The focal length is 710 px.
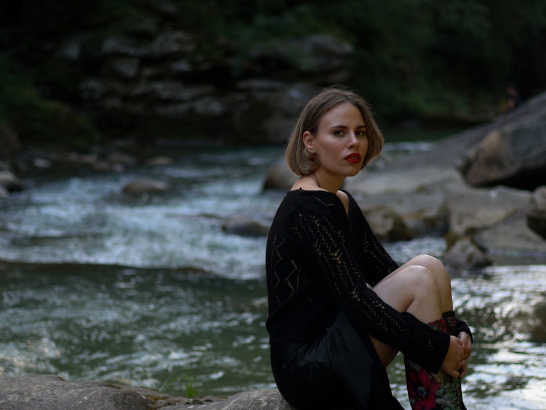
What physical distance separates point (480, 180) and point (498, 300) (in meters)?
3.71

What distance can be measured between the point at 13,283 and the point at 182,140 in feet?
40.6

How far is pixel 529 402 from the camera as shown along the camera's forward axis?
3142 millimetres

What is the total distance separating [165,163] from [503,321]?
374 inches

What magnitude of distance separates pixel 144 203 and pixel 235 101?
8.83 metres

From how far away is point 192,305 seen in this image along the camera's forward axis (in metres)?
4.90

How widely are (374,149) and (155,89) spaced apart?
15432mm

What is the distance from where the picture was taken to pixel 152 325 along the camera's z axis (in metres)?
4.46

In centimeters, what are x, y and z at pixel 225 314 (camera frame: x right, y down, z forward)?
(-32, 72, 468)

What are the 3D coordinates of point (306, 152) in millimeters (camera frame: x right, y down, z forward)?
(114, -180, 2441)

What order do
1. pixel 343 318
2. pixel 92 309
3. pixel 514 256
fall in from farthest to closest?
1. pixel 514 256
2. pixel 92 309
3. pixel 343 318

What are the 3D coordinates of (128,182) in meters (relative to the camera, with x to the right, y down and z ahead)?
(-2.19, -0.34, 10.76)

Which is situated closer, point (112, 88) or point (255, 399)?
point (255, 399)

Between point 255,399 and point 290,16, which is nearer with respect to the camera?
point 255,399

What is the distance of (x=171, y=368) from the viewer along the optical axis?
3.77m

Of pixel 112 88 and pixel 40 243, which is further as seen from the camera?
pixel 112 88

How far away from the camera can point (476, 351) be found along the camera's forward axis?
3.86m

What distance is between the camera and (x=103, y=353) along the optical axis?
157 inches

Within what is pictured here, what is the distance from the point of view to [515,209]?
6.63 meters

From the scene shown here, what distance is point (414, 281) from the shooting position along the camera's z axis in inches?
91.1

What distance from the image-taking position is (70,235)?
23.7 ft

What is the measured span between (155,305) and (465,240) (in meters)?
2.72

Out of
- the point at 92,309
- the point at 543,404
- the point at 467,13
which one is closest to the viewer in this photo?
the point at 543,404
